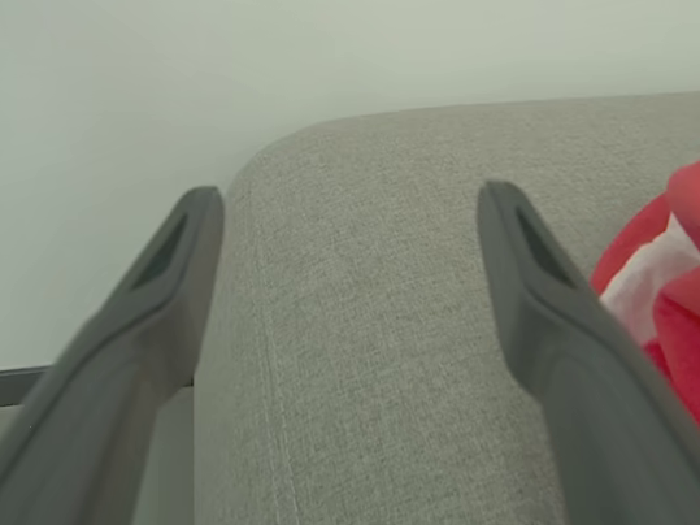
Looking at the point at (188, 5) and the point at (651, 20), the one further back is the point at (651, 20).
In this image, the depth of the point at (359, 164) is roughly 14.1 inches.
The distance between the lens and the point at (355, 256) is 11.9 inches.
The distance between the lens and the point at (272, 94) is 18.6 inches.
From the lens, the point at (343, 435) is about 9.5 inches away.
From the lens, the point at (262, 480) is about 9.9 inches away.
